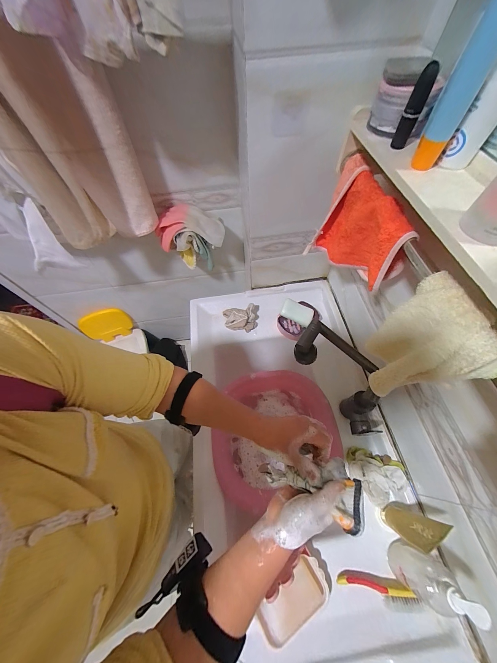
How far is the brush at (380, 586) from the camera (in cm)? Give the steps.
Edges: (340, 572), (419, 607)
Actual size across the line of sight: about 16.2 cm
Apparent size = sqrt((419 - 340)^2 + (607 - 572)^2) = 86 px
Focal length: about 220 px
Depth = focal length * actual size / apparent size = 220 * 16.2 / 86 = 41.4 cm
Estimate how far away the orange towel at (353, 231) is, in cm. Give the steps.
Edges: (357, 152), (305, 254)
Actual size across the line of sight: about 20.6 cm
Apparent size = sqrt((357 - 305)^2 + (254 - 152)^2) = 114 px
Depth = focal length * actual size / apparent size = 220 * 20.6 / 114 = 39.8 cm
